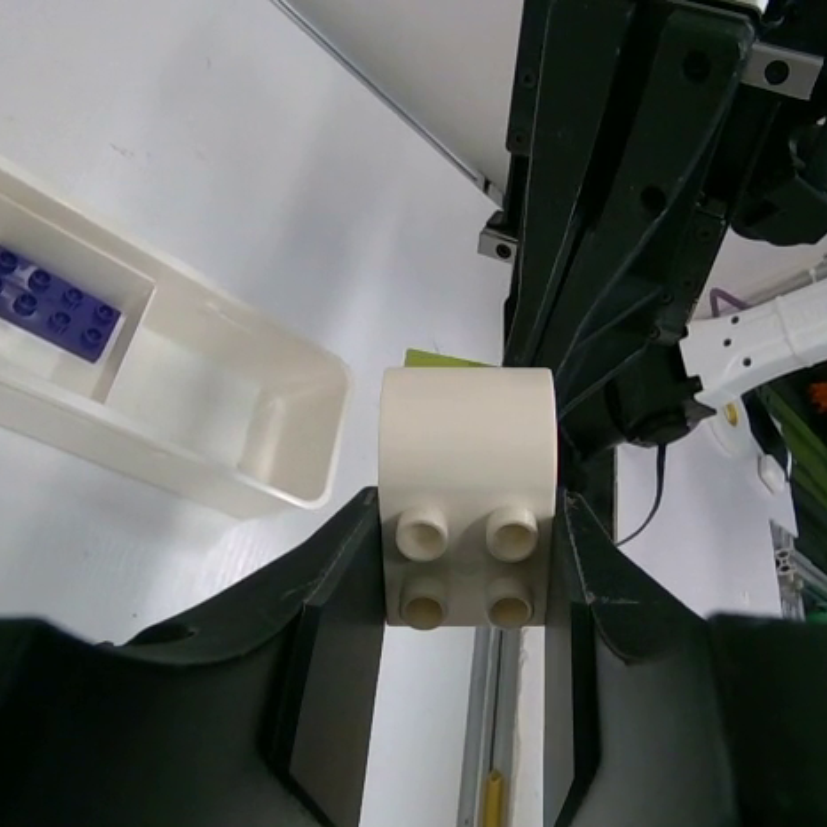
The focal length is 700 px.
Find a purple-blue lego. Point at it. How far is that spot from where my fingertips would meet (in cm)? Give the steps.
Where the fingertips would meet: pixel (454, 510), depth: about 14.9 cm
Purple-blue lego: pixel (11, 288), depth: about 33.6 cm
Forward = object depth - fingertip depth = 33.6 - 14.9 = 18.7 cm
Right of the fingertips: about -22.4 cm
Down from the fingertips: about -8.7 cm
Straight-line distance = sqrt(forward^2 + right^2 + down^2) = sqrt(18.7^2 + (-22.4)^2 + (-8.7)^2) = 30.4 cm
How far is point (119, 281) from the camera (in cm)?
35.7
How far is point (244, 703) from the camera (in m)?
0.062
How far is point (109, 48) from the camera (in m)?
0.437
